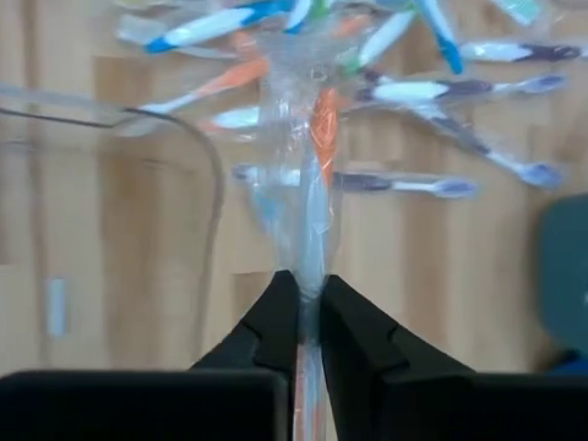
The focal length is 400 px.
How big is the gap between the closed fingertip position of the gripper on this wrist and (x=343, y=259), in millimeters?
194

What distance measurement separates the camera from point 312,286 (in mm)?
101

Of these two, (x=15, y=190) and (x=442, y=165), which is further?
(x=442, y=165)

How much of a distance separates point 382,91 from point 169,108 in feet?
0.474

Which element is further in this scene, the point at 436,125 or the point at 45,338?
the point at 436,125

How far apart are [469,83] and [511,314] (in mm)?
189

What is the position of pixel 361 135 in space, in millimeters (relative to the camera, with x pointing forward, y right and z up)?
(299, 50, 63)

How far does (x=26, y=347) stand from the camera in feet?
0.834

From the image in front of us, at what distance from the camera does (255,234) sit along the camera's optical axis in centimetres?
28.5

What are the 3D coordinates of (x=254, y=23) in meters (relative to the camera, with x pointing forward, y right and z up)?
(0.259, -0.026, 0.129)

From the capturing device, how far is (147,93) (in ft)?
0.866

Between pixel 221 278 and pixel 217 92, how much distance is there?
131mm

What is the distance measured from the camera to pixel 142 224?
267 mm

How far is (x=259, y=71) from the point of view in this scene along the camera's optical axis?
0.269 metres

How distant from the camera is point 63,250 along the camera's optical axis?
0.842ft

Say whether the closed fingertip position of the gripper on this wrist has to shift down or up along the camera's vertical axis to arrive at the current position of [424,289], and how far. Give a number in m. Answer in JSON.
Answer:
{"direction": "down", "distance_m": 0.035}

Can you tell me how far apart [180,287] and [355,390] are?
0.737ft

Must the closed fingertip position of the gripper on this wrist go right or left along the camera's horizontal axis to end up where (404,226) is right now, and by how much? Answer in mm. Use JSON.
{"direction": "right", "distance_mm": 80}

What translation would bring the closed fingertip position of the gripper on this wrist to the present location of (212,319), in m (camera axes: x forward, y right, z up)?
(0.171, -0.063, -0.051)

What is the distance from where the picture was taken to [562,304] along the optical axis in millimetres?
312

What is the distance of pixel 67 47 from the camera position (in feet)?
0.825

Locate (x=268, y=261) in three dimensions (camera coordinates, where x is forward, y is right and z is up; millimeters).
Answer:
(288, -19, -30)

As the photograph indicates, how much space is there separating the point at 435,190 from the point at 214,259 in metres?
0.176

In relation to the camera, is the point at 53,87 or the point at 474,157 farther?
the point at 474,157

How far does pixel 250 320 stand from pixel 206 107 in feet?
0.745
